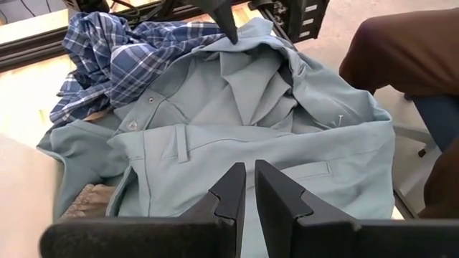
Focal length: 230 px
**Question:** How far is the plaid shirt near [122, 56] laterally from where the fingertips are?
**Answer:** left by 0.155 m

**Question:** How far back from the lens is the plaid shirt near [122, 56]?
**Answer:** 0.304 m

**Question:** Current distance from fingertips to the garment near [246, 103]?
**Answer:** 0.201 m

**Question:** As viewed from the wrist camera, by how much is the plaid shirt near [122, 56] above or below the gripper's line?
**Answer:** up by 0.044 m

